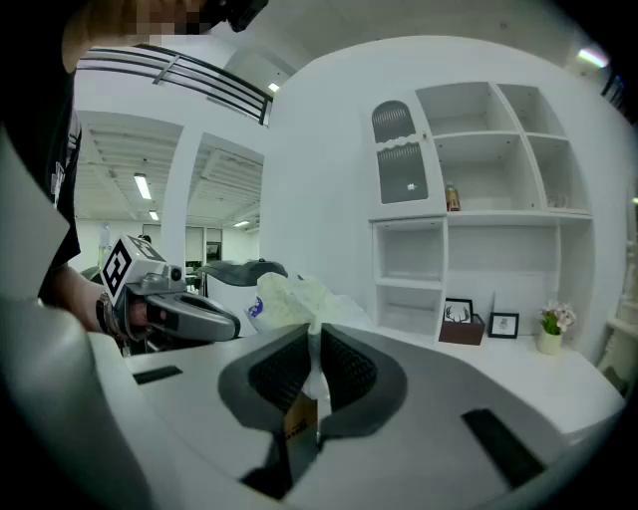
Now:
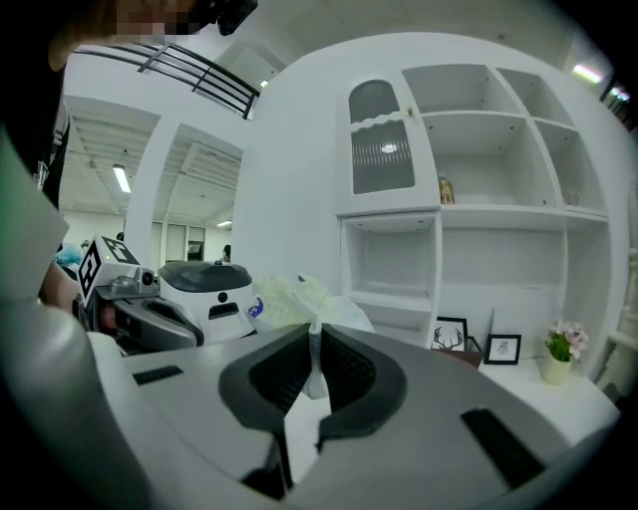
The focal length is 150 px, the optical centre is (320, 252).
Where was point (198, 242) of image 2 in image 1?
[216, 243]
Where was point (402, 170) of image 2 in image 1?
[418, 185]
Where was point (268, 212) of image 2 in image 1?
[297, 214]
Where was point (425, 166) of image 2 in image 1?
[435, 182]
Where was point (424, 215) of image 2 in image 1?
[434, 220]
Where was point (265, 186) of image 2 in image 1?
[292, 190]
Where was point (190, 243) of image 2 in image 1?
[208, 244]
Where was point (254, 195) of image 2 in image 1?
[281, 198]
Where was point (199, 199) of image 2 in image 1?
[218, 202]
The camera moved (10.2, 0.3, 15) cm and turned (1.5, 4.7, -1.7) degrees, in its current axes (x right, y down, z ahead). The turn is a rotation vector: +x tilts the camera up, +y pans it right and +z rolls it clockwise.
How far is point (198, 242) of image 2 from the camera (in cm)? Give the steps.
In image 1: (216, 243)
Lens distortion: too large to triangulate
Depth by eye ≈ 498.6 cm
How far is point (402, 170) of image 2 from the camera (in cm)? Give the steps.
In image 1: (418, 185)
Lens distortion: too large to triangulate
Depth by eye ≈ 35.8 cm
